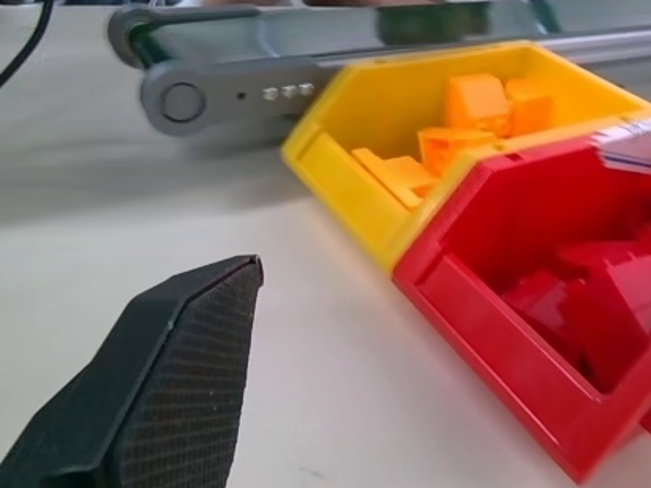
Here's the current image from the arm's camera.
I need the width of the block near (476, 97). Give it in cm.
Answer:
3.9 cm
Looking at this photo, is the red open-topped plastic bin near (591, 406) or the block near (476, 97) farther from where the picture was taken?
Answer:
the block
